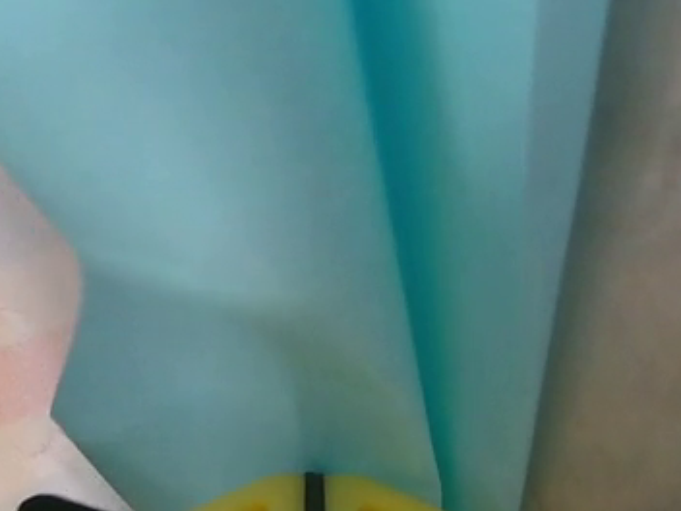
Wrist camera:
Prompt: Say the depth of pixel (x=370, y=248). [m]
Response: The camera is 0.090m from pixel (x=370, y=248).

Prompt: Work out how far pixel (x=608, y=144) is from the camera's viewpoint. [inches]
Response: Somewhere near 2.6in.

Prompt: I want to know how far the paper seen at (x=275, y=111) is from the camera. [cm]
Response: The camera is 8.7cm from the paper seen at (x=275, y=111).

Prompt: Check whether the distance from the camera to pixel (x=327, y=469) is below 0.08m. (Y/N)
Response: N.

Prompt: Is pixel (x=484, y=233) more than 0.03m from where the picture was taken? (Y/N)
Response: Y.

